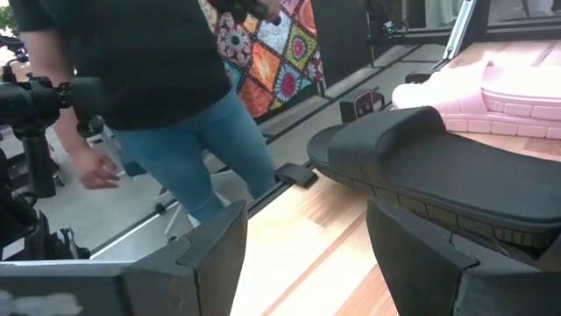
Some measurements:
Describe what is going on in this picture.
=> A black slide and a pink one lie on a wood-look surface in front of dark gripper fingers. A person in a dark top and blue trousers stands behind it, with black robotic-looking equipment at the left. A colourful patterned cloth hangs in the background.
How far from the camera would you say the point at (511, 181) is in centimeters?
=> 20.5 centimetres
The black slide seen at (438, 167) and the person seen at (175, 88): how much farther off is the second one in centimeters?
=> 45.7 centimetres
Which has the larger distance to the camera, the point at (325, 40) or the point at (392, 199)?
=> the point at (325, 40)
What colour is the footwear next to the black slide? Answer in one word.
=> Pink
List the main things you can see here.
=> Two slides, a person, gripper fingers, patterned cloth, black equipment
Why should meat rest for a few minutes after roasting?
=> Resting helps the meat hold on to its juices when it is cut.
